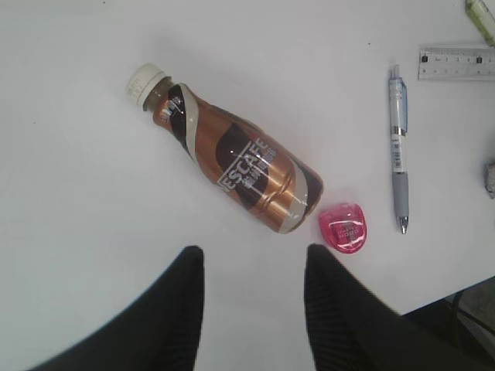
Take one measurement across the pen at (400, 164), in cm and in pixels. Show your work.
Actual span ≈ 15.0 cm
Endpoints: (397, 66), (403, 233)
Apparent span = √((403 - 397)² + (233 - 66)²) = 167 px
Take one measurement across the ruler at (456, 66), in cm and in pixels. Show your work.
Actual span ≈ 2.8 cm
Endpoints: (456, 79), (457, 48)
Apparent span = √((457 - 456)² + (79 - 48)²) = 31 px
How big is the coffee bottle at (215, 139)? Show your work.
Actual span ≈ 16.3 cm
Endpoints: (133, 76), (308, 212)
Apparent span = √((308 - 133)² + (212 - 76)²) = 222 px
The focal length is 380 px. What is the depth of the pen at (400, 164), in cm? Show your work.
Depth = focal length · actual span / apparent span = 380 · 15.0 / 167 = 34.1 cm
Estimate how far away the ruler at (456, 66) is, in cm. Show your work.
Depth = focal length · actual span / apparent span = 380 · 2.8 / 31 = 34.3 cm
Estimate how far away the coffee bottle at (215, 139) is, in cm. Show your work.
Depth = focal length · actual span / apparent span = 380 · 16.3 / 222 = 27.9 cm
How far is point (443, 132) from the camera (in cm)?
35.1
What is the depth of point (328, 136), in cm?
33.9
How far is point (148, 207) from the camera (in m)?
0.323
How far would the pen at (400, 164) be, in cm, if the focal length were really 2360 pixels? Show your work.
Depth = focal length · actual span / apparent span = 2360 · 15.0 / 167 = 212.0 cm
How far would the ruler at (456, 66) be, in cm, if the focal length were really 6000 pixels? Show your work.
Depth = focal length · actual span / apparent span = 6000 · 2.8 / 31 = 541.9 cm
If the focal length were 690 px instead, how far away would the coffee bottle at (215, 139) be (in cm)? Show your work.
Depth = focal length · actual span / apparent span = 690 · 16.3 / 222 = 50.7 cm
